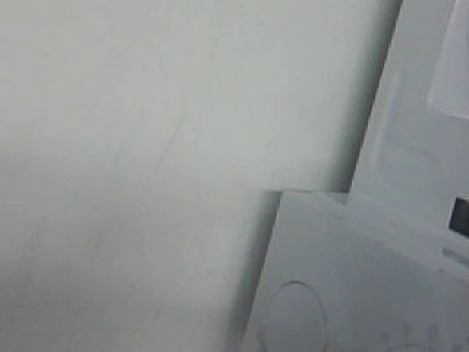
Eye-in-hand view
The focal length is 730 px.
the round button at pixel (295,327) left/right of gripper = Right.
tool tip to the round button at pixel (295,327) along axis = 13 cm.
